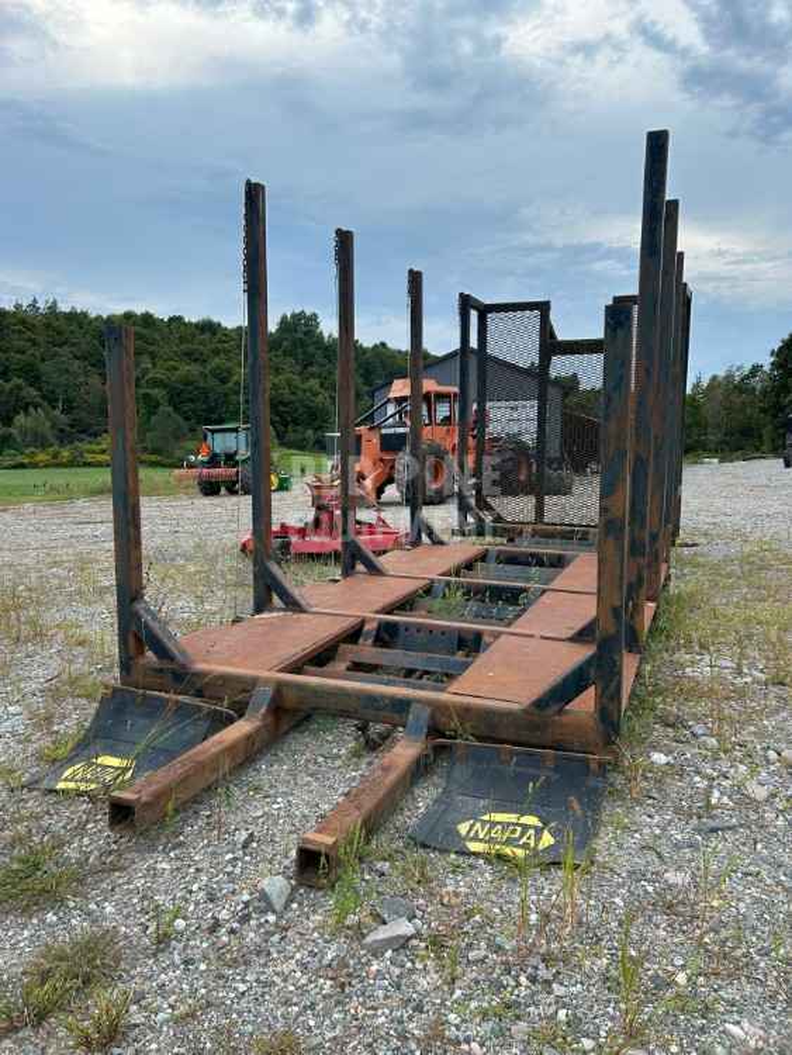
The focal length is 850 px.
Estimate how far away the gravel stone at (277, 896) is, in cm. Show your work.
Opposite edges: (276, 875), (276, 914)
Actual size ≈ 10.7 cm
Size in pixels = 914 − 875 = 39 px
Depth = focal length × actual size ÷ size in pixels = 850 × 10.7 ÷ 39 = 233.2 cm
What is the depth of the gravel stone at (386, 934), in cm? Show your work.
Opposite edges: (364, 947), (414, 926)
Actual size ≈ 13.8 cm
Size in pixels = √((414 − 364)² + (947 − 926)²) = 54 px
Depth = focal length × actual size ÷ size in pixels = 850 × 13.8 ÷ 54 = 217.2 cm
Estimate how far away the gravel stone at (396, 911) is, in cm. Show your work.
Opposite edges: (376, 910), (415, 907)
Actual size ≈ 10.4 cm
Size in pixels = √((415 − 376)² + (910 − 907)²) = 39 px
Depth = focal length × actual size ÷ size in pixels = 850 × 10.4 ÷ 39 = 226.7 cm
